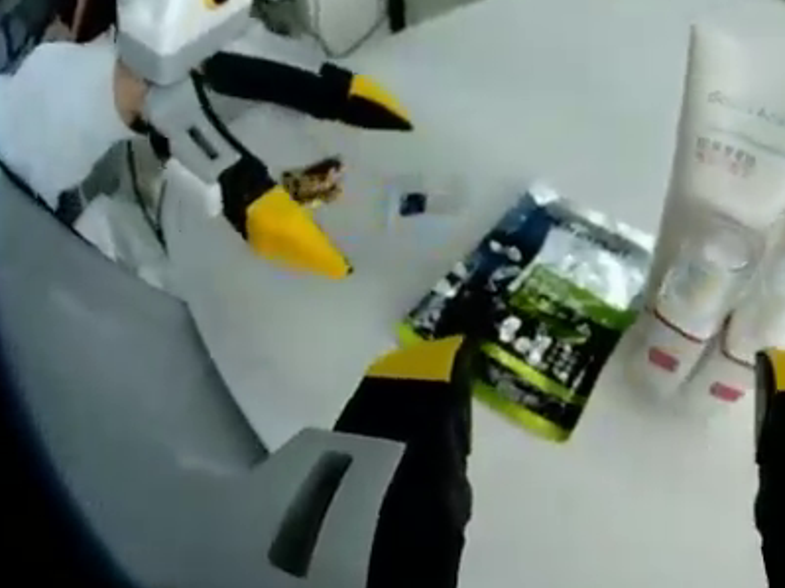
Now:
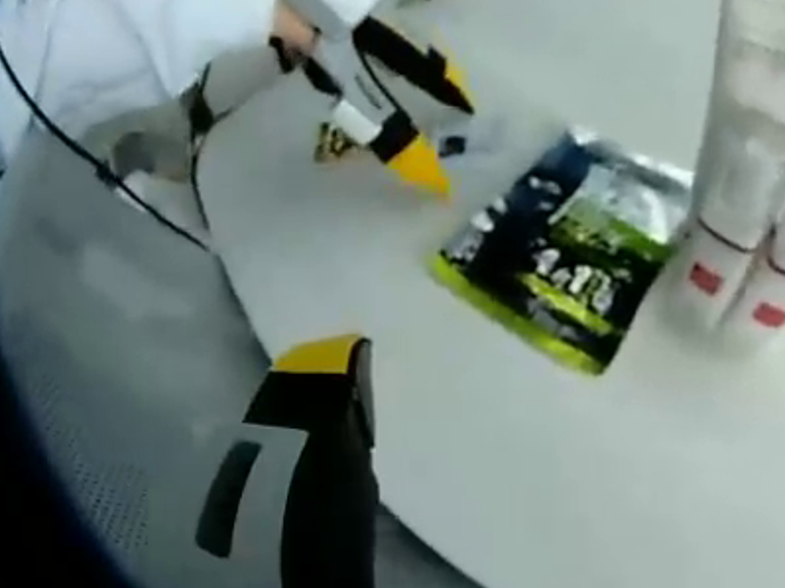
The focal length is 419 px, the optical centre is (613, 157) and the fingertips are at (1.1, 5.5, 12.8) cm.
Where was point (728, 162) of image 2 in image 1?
[686, 260]
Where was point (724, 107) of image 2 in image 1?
[684, 205]
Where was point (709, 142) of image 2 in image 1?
[667, 235]
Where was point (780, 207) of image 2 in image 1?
[735, 301]
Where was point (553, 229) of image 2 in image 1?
[514, 297]
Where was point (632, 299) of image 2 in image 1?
[592, 367]
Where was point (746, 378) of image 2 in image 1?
[703, 447]
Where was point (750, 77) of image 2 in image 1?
[711, 178]
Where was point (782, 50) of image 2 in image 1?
[744, 151]
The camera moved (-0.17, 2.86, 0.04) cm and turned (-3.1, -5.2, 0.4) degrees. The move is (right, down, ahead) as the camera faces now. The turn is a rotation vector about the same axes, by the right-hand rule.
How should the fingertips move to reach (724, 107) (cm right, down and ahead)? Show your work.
In image 1: (684, 205)
Lens distortion: small
Without the rotation = (684, 205) rotated by (3.1, 5.2, -0.4) degrees = (724, 182)
Parallax in y = 182 - 107 = 75 px
Pixels from centre = 182 - 157 = 25 px
Depth = (focal length * move down - pixels from centre * move ahead) / parallax = (419 * 2.86 - 25 * 0.04) / 75 = (1198.34 - 1) / 75 = 1197.34 / 75 = 16.0 cm
Right of the camera ≈ 4.4 cm
Down from the camera ≈ -2.0 cm
From the fingertips = (right, down, depth) - fingertips = (4.4, -2.0, 16.0) - (1.1, 5.5, 12.8) = (3.3, -7.5, 3.2) cm
Between the fingers? no
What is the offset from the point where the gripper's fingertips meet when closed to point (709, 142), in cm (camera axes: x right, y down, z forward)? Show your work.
In image 1: (667, 235)
Lens distortion: small
Without the rotation = (667, 235) rotated by (3.1, 5.2, -0.4) degrees = (706, 212)
Parallax in y = 212 - 142 = 70 px
Pixels from centre = 212 - 157 = 55 px
Depth = (focal length * move down - pixels from centre * move ahead) / parallax = (419 * 2.86 - 55 * 0.04) / 70 = (1198.34 - 2.2) / 70 = 1196.14 / 70 = 17.1 cm
Right of the camera = (x - centre x) * depth / focal length = (709 - 613) * 17.1 / 419 = 3.9 cm
Down from the camera = (y - centre y) * depth / focal length = (142 - 157) * 17.1 / 419 = -0.6 cm
From the fingertips = (right, down, depth) - fingertips = (3.9, -0.6, 17.1) - (1.1, 5.5, 12.8) = (2.8, -6.1, 4.3) cm
Between the fingers? no
